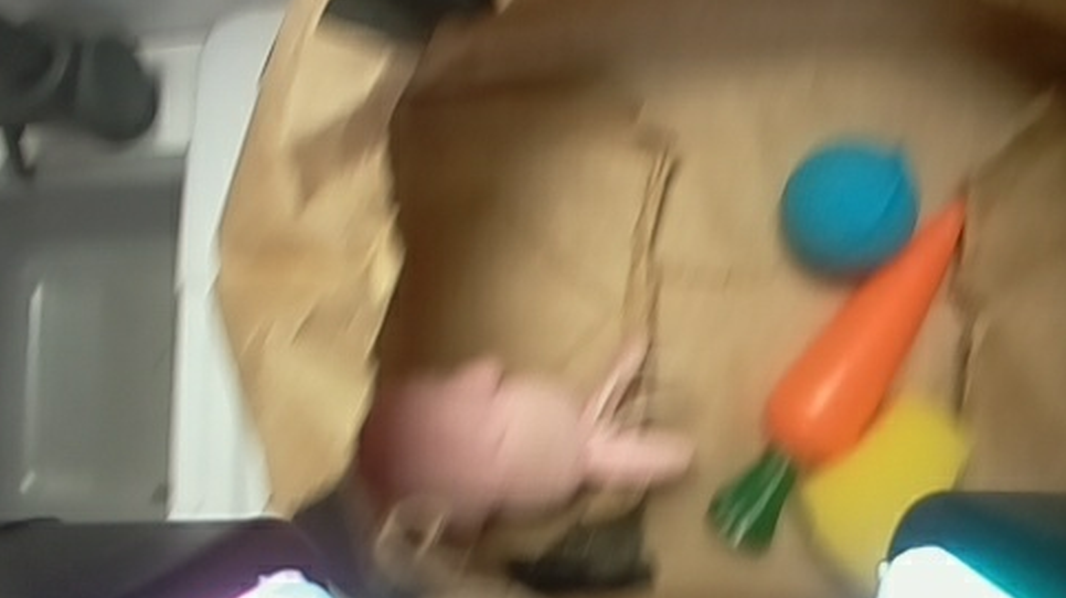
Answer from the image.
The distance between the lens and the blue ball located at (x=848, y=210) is 20.6 cm.
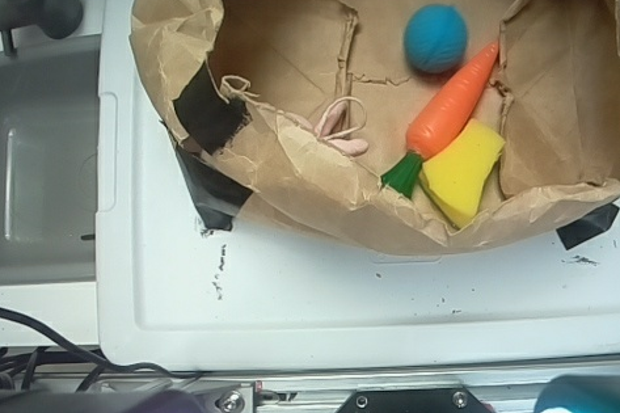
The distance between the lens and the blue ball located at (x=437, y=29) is 24.9 cm.
